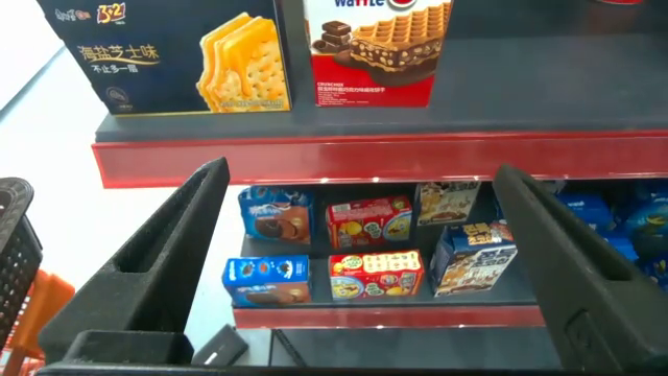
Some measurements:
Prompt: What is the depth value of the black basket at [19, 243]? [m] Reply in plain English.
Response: The distance between the lens and the black basket at [19, 243] is 0.310 meters.

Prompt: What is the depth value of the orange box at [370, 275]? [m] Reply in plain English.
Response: The distance between the lens and the orange box at [370, 275] is 0.521 meters.

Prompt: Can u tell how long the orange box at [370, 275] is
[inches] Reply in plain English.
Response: Based on the photo, the length of the orange box at [370, 275] is estimated at 5.7 inches.

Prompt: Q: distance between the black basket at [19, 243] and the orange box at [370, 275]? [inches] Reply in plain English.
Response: Taking depth into account, the black basket at [19, 243] and the orange box at [370, 275] are 16.2 inches apart.

